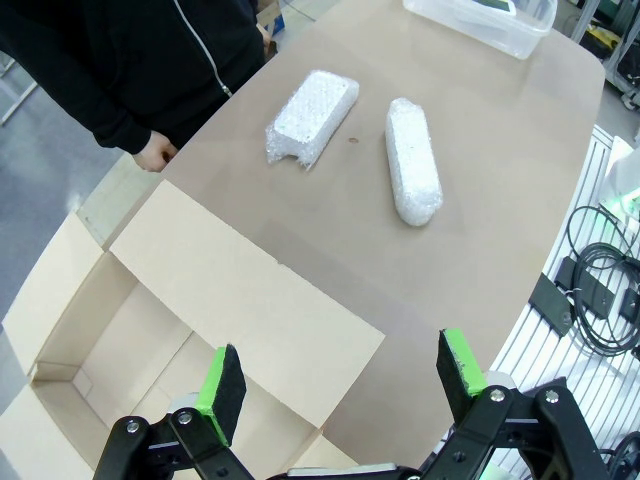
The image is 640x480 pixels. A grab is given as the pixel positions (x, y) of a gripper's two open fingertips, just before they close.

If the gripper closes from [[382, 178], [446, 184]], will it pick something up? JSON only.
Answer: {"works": true}

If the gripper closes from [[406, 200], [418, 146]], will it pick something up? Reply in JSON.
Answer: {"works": false, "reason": "too_narrow"}

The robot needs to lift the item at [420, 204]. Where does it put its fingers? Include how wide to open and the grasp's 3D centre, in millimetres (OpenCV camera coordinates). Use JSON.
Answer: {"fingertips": [[384, 159], [437, 161]], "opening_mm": 76, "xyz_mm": [128, -118, 488]}

